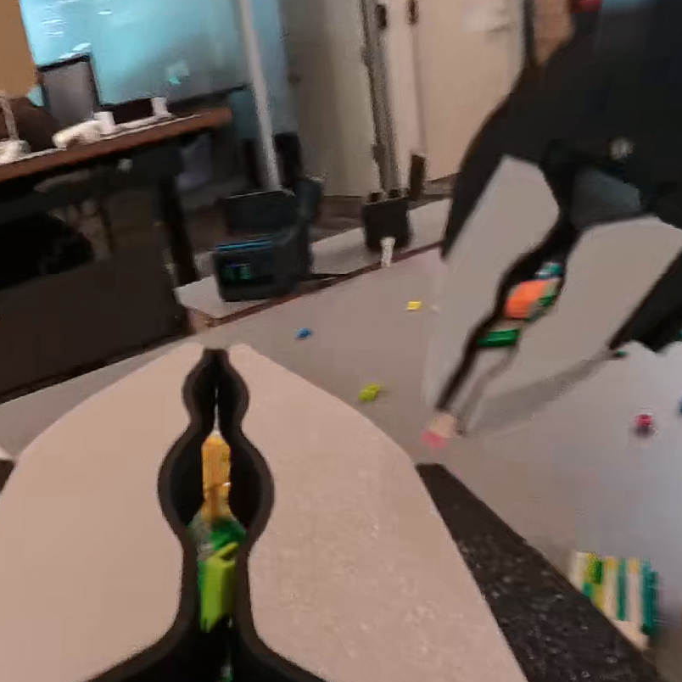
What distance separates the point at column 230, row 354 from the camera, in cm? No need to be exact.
12 centimetres.
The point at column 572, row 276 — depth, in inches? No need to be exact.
10 inches.
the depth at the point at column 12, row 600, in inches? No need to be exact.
3 inches.
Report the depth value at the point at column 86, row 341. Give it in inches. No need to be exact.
25 inches.
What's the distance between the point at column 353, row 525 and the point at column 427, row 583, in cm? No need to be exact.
1 centimetre.
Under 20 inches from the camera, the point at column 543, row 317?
Yes.
